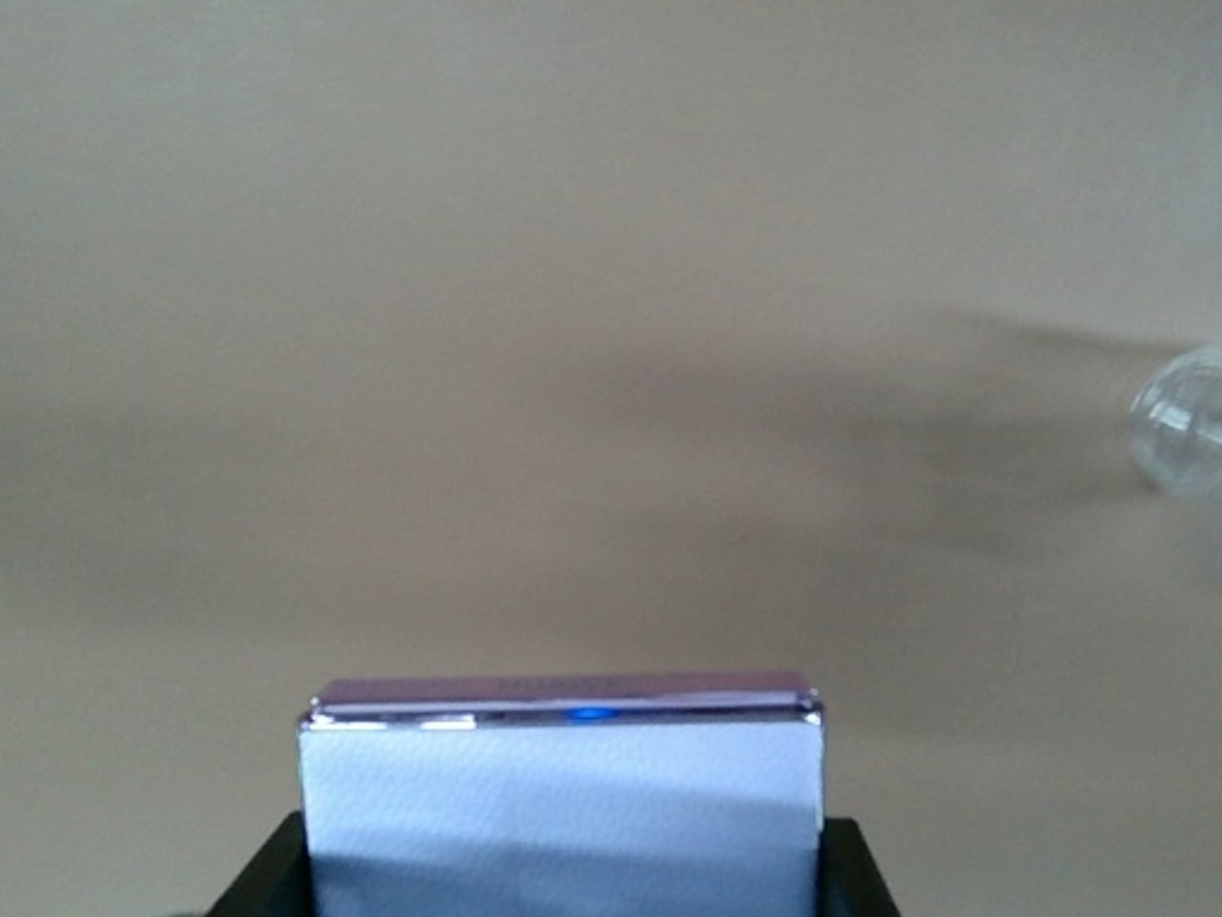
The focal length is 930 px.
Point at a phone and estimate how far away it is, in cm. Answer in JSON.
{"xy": [566, 867], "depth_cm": 13.8}
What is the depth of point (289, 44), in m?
0.337
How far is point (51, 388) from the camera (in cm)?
37.3
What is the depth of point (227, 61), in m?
0.337
